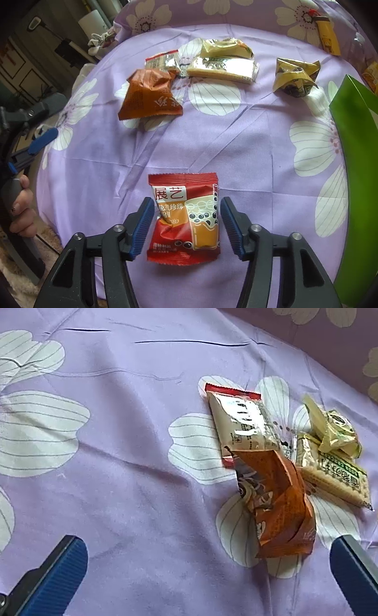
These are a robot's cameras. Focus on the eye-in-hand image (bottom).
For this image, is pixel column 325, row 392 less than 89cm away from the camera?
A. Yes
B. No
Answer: A.
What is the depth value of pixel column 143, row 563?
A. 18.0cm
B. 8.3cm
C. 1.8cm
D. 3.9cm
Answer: A.
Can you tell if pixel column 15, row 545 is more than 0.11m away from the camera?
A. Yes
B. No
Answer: A.
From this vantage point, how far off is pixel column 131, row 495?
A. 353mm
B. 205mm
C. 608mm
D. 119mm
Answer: B.
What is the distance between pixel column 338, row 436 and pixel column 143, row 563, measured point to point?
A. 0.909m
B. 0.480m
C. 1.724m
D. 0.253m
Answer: D.
